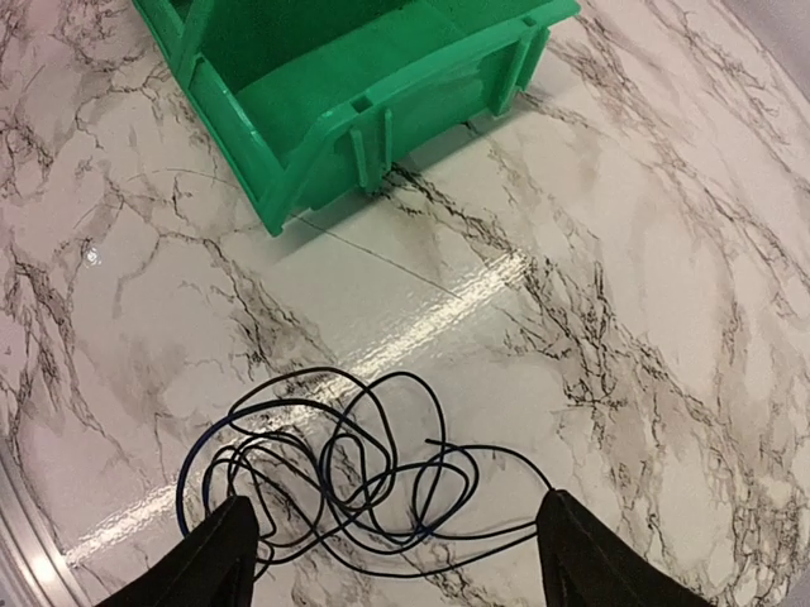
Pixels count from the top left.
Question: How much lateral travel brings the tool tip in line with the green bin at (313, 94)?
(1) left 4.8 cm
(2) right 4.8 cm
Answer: 1

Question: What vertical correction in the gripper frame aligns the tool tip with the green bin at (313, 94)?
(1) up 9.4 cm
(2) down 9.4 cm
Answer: 1

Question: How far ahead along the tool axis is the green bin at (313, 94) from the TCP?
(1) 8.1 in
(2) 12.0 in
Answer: 1

